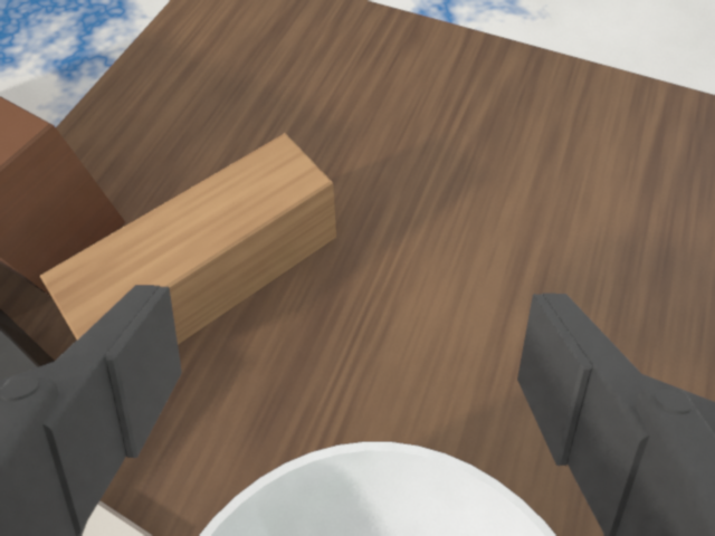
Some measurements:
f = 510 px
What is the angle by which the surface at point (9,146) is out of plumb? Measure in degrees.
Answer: 90
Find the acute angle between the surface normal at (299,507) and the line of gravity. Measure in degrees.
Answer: 48
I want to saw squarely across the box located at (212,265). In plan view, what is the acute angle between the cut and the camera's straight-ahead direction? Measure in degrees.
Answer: 39
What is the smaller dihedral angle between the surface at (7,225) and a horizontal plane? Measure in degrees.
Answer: 90
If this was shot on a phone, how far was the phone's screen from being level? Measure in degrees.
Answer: 27
